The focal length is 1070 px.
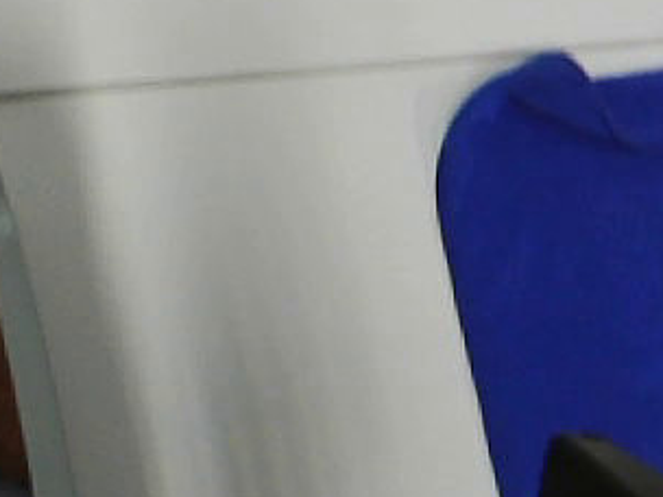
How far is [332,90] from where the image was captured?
1.624 feet

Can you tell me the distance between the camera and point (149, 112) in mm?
479

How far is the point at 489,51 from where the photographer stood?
511mm

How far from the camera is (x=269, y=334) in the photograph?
0.46m

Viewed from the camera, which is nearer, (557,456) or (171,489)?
(557,456)

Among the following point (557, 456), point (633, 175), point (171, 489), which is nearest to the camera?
point (557, 456)

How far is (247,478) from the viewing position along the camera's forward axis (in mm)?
443

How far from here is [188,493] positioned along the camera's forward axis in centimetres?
43.8

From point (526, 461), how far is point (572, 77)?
0.554 feet

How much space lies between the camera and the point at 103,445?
43.7 centimetres

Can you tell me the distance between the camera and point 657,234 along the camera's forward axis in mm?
498

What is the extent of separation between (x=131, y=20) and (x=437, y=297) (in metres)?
0.19

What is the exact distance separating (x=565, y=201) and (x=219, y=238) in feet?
0.51

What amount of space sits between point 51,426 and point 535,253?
0.27 metres

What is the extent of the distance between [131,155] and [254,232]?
2.54 inches

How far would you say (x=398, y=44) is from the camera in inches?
19.90

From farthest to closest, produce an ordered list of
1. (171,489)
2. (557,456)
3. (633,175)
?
(633,175), (171,489), (557,456)

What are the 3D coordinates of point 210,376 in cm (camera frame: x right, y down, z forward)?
(-5.1, 5.4, 45.2)

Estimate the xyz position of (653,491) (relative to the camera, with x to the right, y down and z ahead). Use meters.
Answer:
(0.030, 0.023, 0.108)

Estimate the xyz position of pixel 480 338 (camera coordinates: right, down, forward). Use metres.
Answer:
(0.063, 0.039, 0.473)

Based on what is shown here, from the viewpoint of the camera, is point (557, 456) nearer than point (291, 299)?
Yes

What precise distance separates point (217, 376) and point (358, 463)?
0.07 meters

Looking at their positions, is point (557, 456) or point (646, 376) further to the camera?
point (646, 376)
